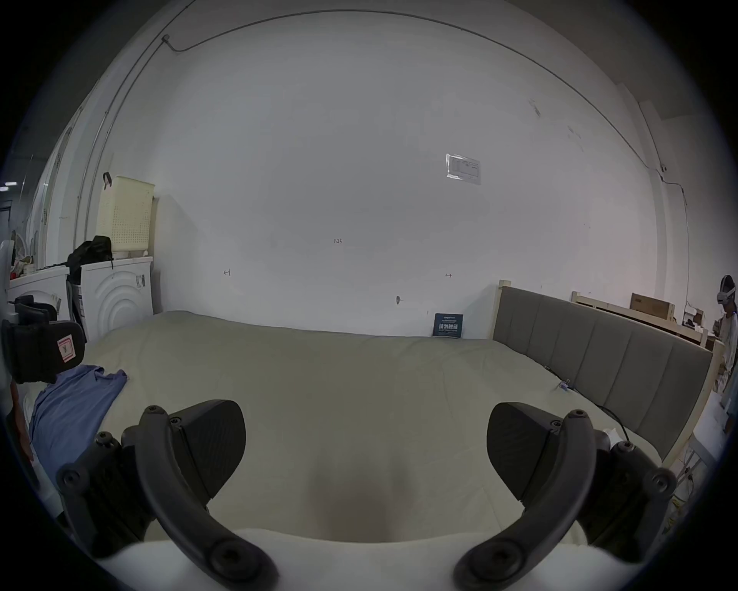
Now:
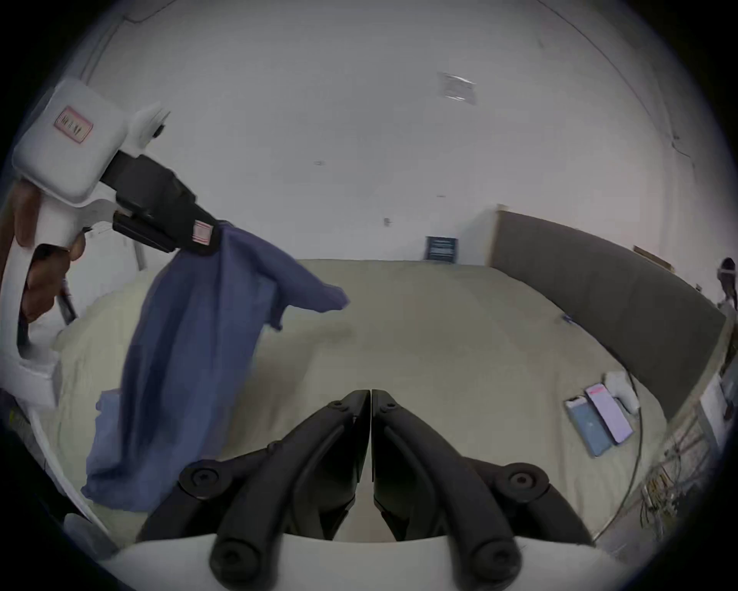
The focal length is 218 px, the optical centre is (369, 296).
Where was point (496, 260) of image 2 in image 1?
[498, 335]
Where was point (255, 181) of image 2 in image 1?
[277, 251]
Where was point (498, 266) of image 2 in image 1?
[500, 340]
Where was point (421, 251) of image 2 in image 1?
[430, 326]
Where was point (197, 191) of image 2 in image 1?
[220, 249]
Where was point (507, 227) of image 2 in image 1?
[508, 303]
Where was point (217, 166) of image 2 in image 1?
[242, 229]
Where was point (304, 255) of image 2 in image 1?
[315, 327]
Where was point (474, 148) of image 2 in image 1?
[479, 228]
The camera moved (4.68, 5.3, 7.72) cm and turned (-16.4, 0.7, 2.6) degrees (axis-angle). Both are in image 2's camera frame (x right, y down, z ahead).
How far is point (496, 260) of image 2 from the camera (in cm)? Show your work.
Same point in image 1: (498, 335)
Lens distortion: too large to triangulate
Estimated depth ≈ 97.6 cm
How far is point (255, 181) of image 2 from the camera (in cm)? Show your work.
Same point in image 1: (277, 251)
Lens distortion: too large to triangulate
Estimated depth ≈ 87.9 cm
